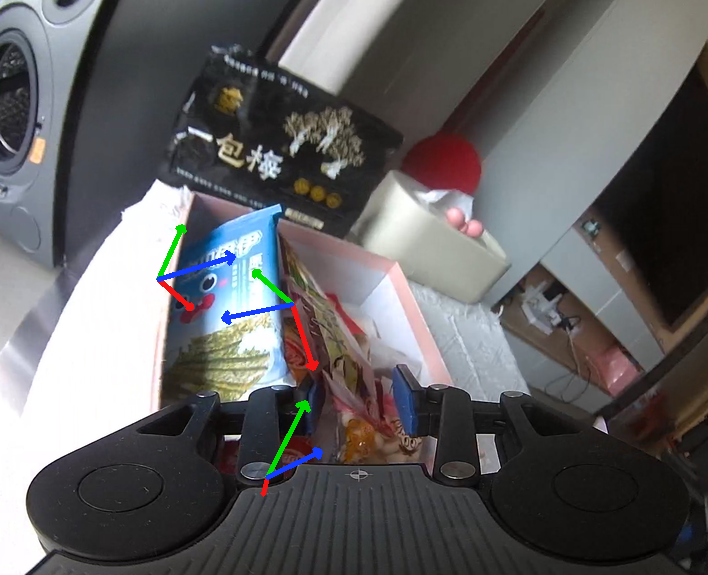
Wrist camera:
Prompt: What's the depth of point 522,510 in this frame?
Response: 4.5 cm

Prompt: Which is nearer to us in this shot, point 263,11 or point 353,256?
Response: point 353,256

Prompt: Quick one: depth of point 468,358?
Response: 41.2 cm

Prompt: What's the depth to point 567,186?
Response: 96.7 cm

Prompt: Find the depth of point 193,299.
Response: 18.6 cm

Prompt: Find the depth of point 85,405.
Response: 13.7 cm

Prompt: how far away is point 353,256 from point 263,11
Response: 39.9 cm

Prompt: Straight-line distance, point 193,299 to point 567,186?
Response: 120.0 cm

